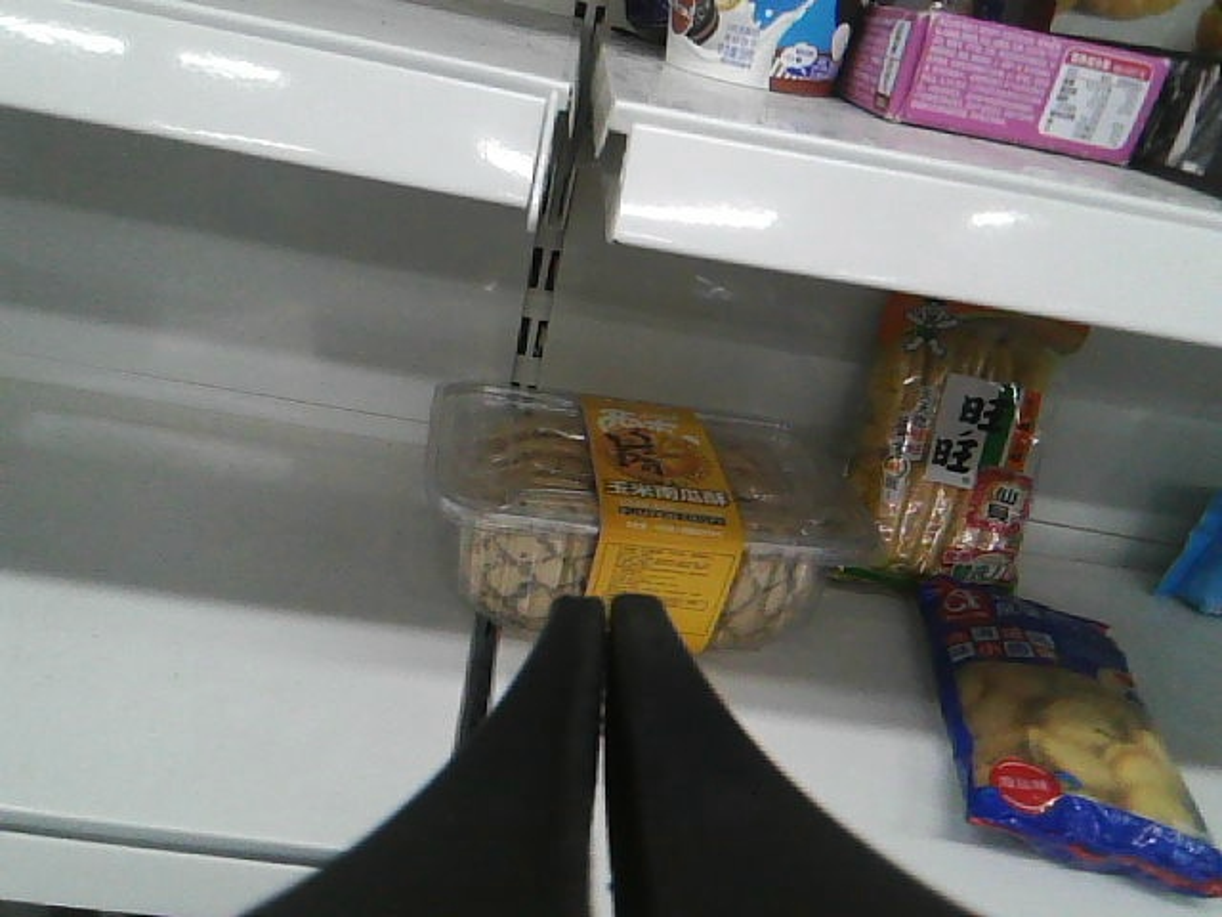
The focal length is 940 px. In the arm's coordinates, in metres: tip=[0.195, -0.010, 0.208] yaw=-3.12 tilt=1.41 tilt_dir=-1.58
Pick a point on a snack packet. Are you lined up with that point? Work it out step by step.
Snack packet: pixel (1062, 763)
Where the gripper would land if it went straight down: below the image
Error right in the image ≈ 0.263 m
Error up in the image ≈ 0.212 m
Image right, in the arm's axes = (cos(yaw), sin(yaw)) = (cos(-3.12), sin(-3.12)) = (-1.000, -0.022)
Image up, in the arm's axes = (-sin(yaw), cos(yaw)) = (0.022, -1.000)
Move = error right × image right + error up × image up = 0.263 × (-1.000, -0.022) + 0.212 × (0.022, -1.000) = (-0.258, -0.218) m
Target = tip + move = (0.195, -0.010) + (-0.258, -0.218) = (-0.063, -0.228) m
Distance to move = √((-0.258)² + (-0.218)²) = 0.338 m
Lined up (within 0.02 m)? 0.338 ≥ 0.02, so no
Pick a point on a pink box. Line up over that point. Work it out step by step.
Pink box: pixel (961, 75)
Where the gripper would land if it went straight down: below the image
Error right in the image ≈ 0.106 m
Error up in the image ≈ 0.234 m
Image right, in the arm's axes = (cos(yaw), sin(yaw)) = (cos(-3.12), sin(-3.12)) = (-1.000, -0.022)
Image up, in the arm's axes = (-sin(yaw), cos(yaw)) = (0.022, -1.000)
Move = error right × image right + error up × image up = 0.106 × (-1.000, -0.022) + 0.234 × (0.022, -1.000) = (-0.101, -0.236) m
Target = tip + move = (0.195, -0.010) + (-0.101, -0.236) = (0.094, -0.246) m
Distance to move = √((-0.101)² + (-0.236)²) = 0.257 m
Already lined up (within 0.02 m)? 0.257 ≥ 0.02, so no
